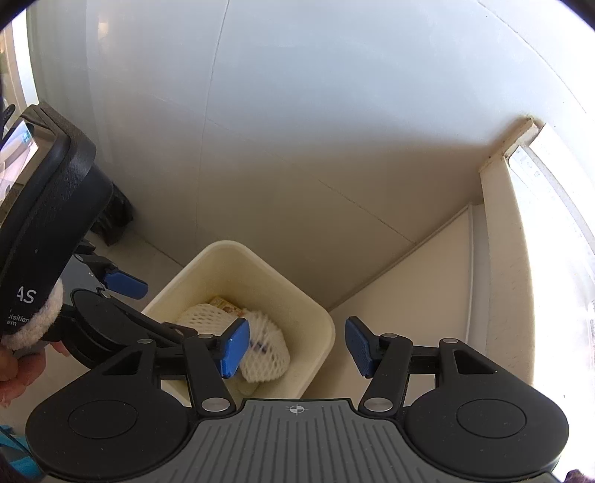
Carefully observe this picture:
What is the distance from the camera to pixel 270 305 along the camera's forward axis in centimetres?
40.1

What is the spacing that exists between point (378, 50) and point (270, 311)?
363mm

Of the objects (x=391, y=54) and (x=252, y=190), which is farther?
(x=252, y=190)

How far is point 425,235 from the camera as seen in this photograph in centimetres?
31.9

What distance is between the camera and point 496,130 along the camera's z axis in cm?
19.2

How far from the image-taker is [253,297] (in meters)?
0.411

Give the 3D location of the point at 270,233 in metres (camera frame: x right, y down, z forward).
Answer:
(-0.048, -0.041, 0.452)

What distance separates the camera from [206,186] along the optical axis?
0.436 meters

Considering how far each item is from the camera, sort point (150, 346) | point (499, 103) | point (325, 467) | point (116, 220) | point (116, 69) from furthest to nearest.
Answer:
point (116, 220) → point (116, 69) → point (499, 103) → point (150, 346) → point (325, 467)

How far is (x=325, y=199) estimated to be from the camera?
351mm

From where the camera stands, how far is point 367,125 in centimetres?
25.3

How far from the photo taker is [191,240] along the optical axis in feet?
1.987

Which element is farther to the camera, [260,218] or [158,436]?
[260,218]

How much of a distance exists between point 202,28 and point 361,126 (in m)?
0.220

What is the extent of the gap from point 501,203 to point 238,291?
36.5 centimetres

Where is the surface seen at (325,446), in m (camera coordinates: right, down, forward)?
(0.005, 0.036, 0.044)

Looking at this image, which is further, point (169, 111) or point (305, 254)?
point (305, 254)

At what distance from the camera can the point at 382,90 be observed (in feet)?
0.716

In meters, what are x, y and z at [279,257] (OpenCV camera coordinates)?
(-0.037, -0.002, 0.494)

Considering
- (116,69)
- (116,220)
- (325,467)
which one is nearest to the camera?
(325,467)

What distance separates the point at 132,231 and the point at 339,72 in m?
0.763

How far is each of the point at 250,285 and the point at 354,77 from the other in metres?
0.301

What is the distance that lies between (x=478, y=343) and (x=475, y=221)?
140 mm
